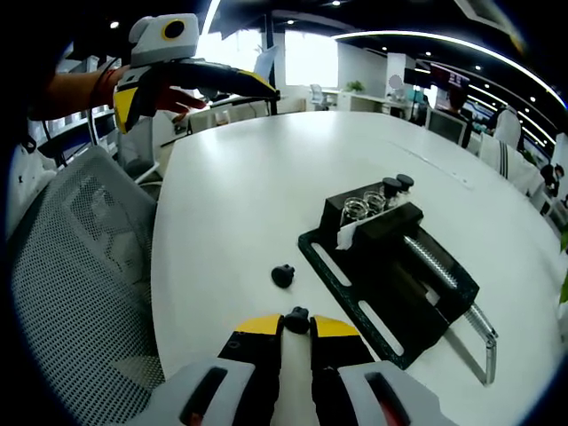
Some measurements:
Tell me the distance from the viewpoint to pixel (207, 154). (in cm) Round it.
Roughly 39 cm.
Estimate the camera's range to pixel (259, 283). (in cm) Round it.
Depth: 15 cm.
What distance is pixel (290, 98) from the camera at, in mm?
I'd estimate 4096 mm.
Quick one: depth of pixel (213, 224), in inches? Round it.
Maybe 8 in.
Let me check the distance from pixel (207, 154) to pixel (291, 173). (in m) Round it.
Somewhere around 0.23 m.
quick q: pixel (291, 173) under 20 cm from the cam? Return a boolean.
false
